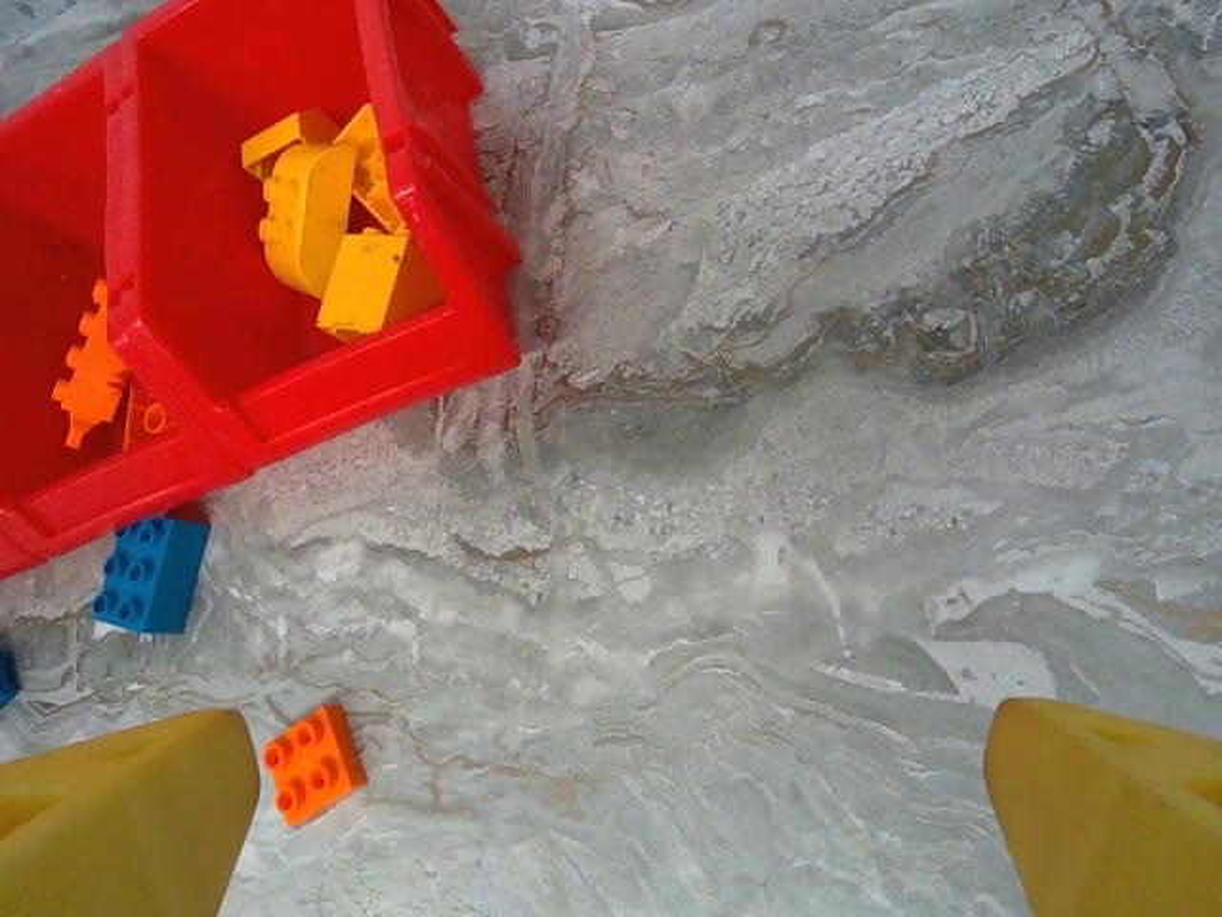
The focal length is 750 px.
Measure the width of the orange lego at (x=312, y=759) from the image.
3 centimeters.
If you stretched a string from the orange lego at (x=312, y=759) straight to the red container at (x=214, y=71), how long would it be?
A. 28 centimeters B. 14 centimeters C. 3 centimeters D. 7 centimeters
A
